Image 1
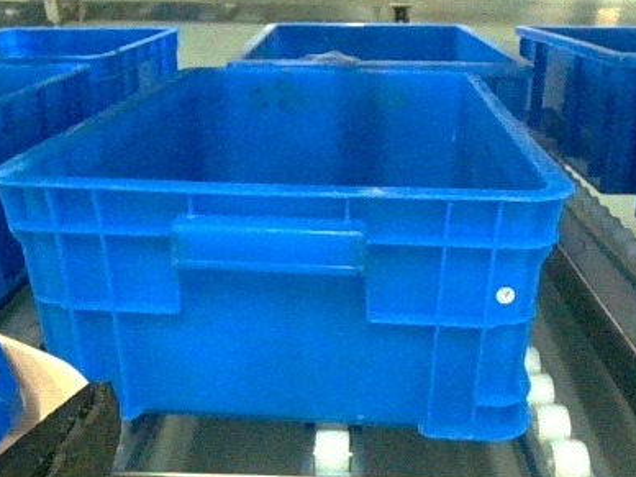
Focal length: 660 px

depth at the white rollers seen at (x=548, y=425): 42.3 cm
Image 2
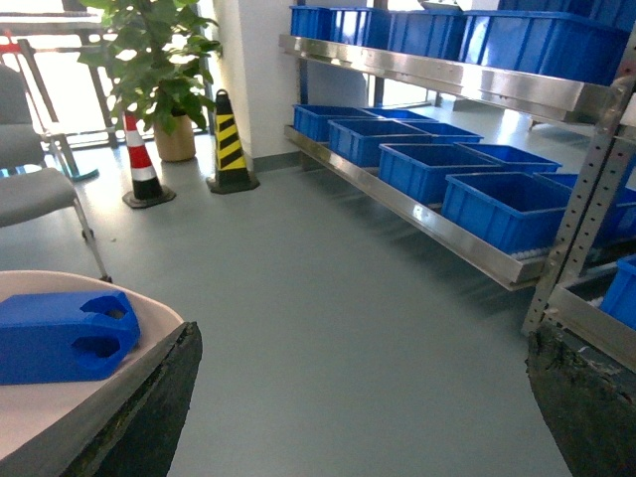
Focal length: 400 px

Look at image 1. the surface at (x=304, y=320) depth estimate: 37.3 cm
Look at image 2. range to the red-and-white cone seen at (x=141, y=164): 228.9 cm
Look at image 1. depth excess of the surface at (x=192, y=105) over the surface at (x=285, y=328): 34.5 cm
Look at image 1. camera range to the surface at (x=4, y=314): 56.2 cm
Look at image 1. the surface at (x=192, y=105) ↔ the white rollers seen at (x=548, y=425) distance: 49.2 cm
